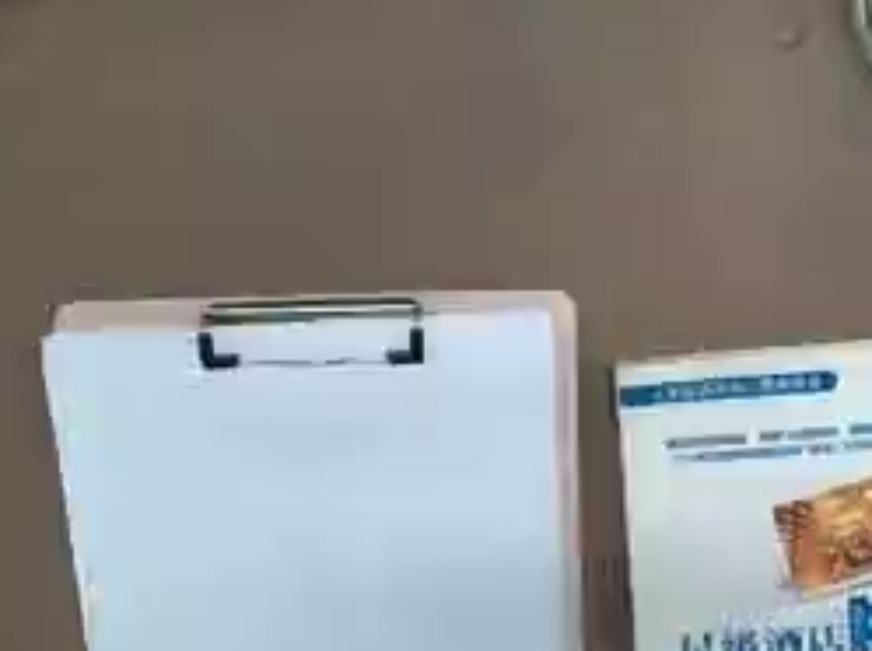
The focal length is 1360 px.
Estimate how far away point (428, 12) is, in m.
0.551
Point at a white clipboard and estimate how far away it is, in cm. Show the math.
Position in the image: (320, 488)
Edge pixels: (86, 627), (579, 613)
Span in pixels = sqrt((579 - 86)^2 + (627 - 613)^2) = 493 px
Actual span ≈ 22.1 cm
Depth = focal length * actual span / span in pixels = 1360 * 22.1 / 493 = 61.0 cm
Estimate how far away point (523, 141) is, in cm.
56.4
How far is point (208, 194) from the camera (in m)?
0.567
